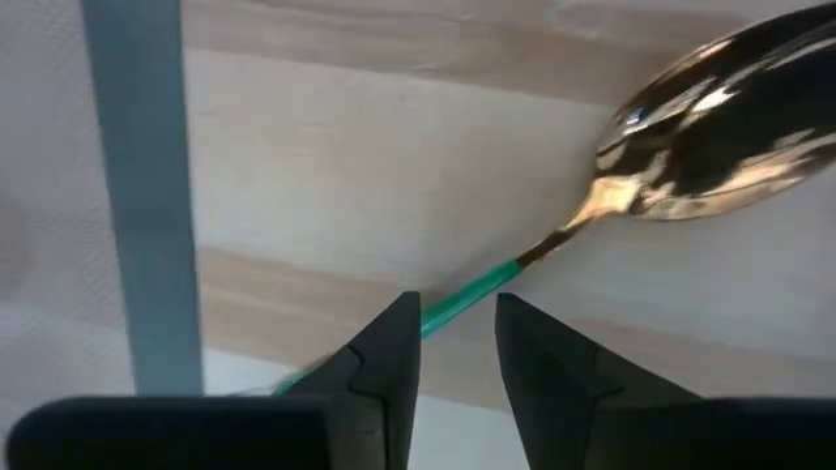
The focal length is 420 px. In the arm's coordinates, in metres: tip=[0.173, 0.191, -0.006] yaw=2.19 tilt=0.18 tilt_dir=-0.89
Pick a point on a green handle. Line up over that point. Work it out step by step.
Green handle: at (446, 311)
Where the gripper would land: (462, 302)
Error right in the image ≈ -0.004 m
Error up in the image ≈ -0.002 m
Image right, in the arm's axes = (cos(yaw), sin(yaw)) = (cos(2.19), sin(2.19)) = (-0.580, 0.814)
Image up, in the arm's axes = (-sin(yaw), cos(yaw)) = (-0.814, -0.580)
Move = error right * image right + error up * image up = -0.004 * (-0.580, 0.814) + (-0.002) * (-0.814, -0.580) = (0.004, -0.002) m
New position = tip + move = (0.173, 0.191) + (0.004, -0.002) = (0.177, 0.189) m
Length of the move = sqrt(0.004^2 + (-0.002)^2) = 0.004 m
Lined up to begin with (within 0.02 m)? 0.004 < 0.02, so yes
